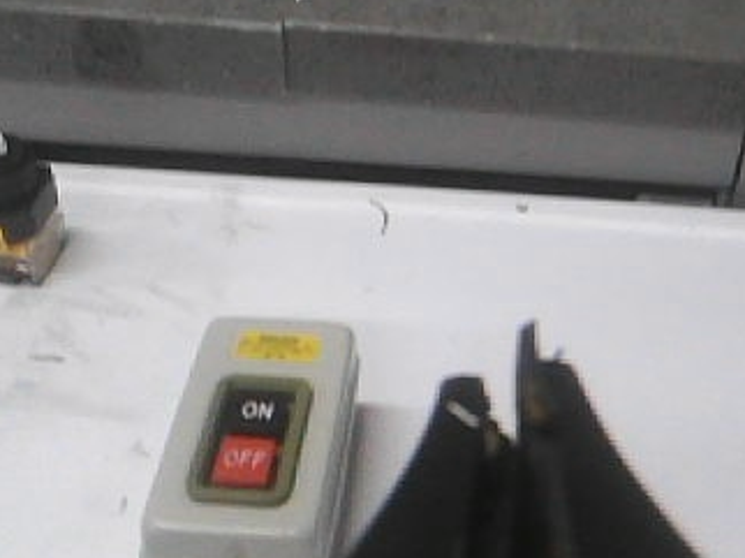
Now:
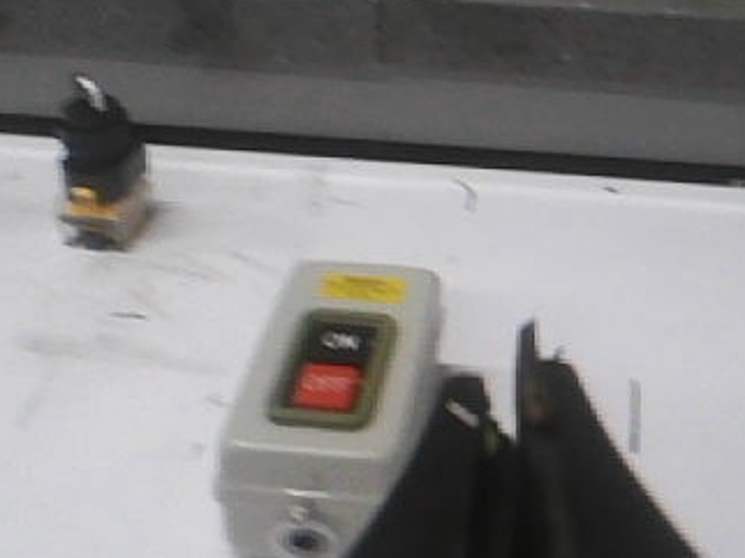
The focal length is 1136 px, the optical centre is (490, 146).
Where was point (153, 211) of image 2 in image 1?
[67, 241]
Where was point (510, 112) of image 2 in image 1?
[421, 133]
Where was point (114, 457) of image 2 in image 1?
[36, 516]
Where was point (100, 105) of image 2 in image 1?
[3, 148]
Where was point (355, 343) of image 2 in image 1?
[272, 413]
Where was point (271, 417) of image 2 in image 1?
[192, 495]
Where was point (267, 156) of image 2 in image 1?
[177, 177]
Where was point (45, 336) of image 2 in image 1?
out of view
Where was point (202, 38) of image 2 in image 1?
[108, 66]
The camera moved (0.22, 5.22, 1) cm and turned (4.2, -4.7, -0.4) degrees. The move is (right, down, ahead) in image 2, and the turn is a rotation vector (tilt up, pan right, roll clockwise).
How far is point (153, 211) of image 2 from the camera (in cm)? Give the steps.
Match in image 1: (67, 241)
Lens distortion: small
Corrected for the turn = (67, 241) rotated by (-4.2, 4.7, 0.4) degrees = (166, 319)
Disparity in y = 319 - 211 = 108 px
Pixels from centre = 319 - 146 = 173 px
Depth = (focal length × move down - pixels from centre × move ahead) / disparity = (1136 × 5.22 - 173 × 1) / 108 = (5929.92 - 173) / 108 = 5756.92 / 108 = 53.3 cm
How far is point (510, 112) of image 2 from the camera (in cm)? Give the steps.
Match in image 1: (421, 133)
Lens distortion: small
Corrected for the turn = (421, 133) rotated by (-4.2, 4.7, 0.4) degrees = (514, 216)
Disparity in y = 216 - 112 = 104 px
Pixels from centre = 216 - 146 = 70 px
Depth = (focal length × move down - pixels from centre × move ahead) / disparity = (1136 × 5.22 - 70 × 1) / 104 = (5929.92 - 70) / 104 = 5859.92 / 104 = 56.3 cm
